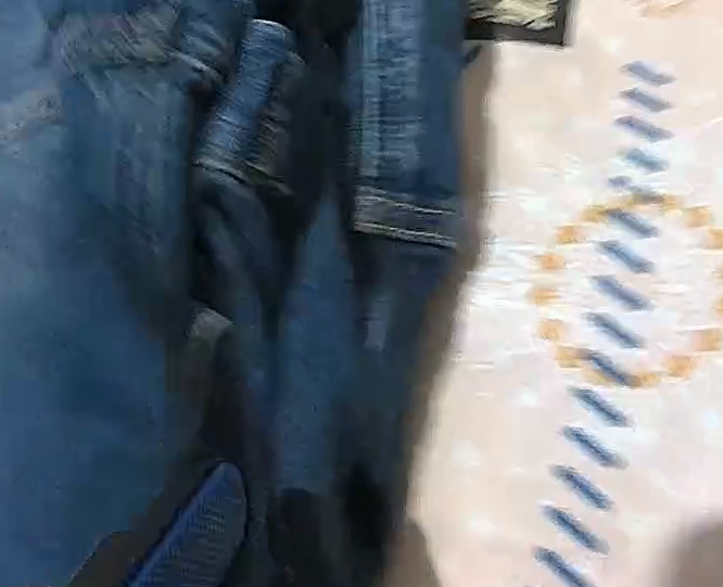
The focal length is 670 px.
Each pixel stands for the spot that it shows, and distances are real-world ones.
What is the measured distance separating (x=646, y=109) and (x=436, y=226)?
62 millimetres

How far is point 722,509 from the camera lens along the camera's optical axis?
11.1cm

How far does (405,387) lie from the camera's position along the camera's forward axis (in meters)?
0.15

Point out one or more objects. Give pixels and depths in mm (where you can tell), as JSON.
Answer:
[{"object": "bedspread", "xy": [688, 81], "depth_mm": 153}, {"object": "jeans", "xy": [37, 266]}]

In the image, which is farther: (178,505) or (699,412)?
(699,412)

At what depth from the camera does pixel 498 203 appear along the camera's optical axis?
0.17 metres

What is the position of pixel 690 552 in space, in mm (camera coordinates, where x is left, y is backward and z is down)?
(-61, -111, 51)

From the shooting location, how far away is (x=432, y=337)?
158mm

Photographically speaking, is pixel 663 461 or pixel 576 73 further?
pixel 576 73

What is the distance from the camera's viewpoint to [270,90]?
0.506 feet

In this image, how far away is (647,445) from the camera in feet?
0.41

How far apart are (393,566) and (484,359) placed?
0.168 ft

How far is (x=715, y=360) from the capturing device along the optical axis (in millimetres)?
124

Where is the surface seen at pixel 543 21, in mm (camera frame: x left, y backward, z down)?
(-51, -183, -82)

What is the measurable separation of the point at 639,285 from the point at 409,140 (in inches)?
2.67

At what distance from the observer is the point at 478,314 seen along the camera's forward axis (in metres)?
0.16

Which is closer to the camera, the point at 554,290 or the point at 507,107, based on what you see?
the point at 554,290
